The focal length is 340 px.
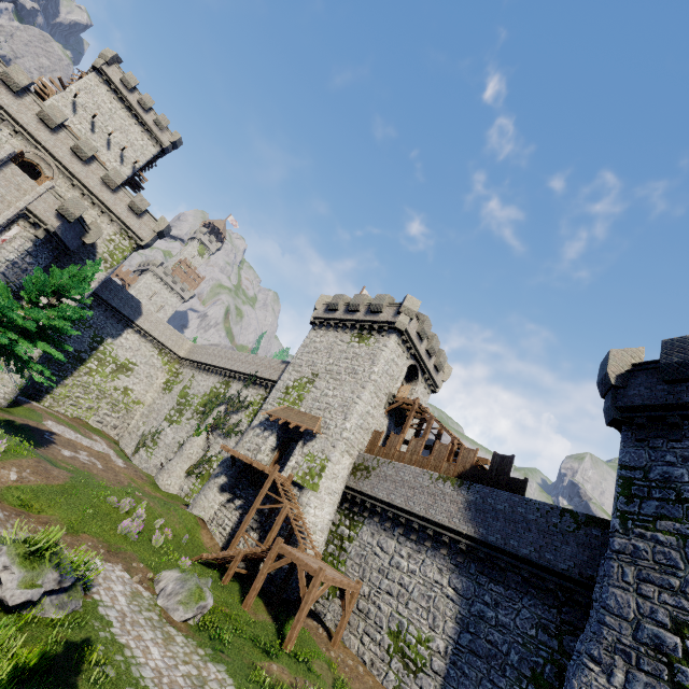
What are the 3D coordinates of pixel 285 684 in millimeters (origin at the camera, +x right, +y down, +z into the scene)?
(-2045, 11839, 12008)

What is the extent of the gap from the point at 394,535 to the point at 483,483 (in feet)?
20.0

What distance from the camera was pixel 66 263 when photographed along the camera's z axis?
32.6 meters

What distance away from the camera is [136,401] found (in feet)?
151

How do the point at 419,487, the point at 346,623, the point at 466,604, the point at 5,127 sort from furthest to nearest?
1. the point at 5,127
2. the point at 419,487
3. the point at 346,623
4. the point at 466,604

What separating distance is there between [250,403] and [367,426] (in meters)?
15.1

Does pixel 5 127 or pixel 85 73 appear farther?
pixel 85 73

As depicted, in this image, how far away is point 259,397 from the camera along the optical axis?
3638 cm

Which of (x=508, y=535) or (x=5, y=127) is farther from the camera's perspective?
(x=5, y=127)

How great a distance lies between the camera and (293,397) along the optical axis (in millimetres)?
29516

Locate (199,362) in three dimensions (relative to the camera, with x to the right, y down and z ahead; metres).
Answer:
(-19.37, 2.38, 46.09)

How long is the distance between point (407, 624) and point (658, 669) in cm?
1041

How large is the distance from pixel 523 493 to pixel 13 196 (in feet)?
135

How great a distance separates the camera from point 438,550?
1808 cm

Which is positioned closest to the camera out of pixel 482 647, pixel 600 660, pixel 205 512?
pixel 600 660

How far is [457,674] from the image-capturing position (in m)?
14.4

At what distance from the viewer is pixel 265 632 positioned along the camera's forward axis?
47.4 ft

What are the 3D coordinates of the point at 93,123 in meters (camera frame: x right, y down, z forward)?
(-30.49, -26.83, 41.78)

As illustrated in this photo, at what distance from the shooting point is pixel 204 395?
41.6m

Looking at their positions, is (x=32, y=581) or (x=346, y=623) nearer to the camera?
(x=32, y=581)

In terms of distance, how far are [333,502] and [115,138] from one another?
1997 inches

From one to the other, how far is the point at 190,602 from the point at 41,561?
237 inches

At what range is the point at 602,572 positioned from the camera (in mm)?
11984
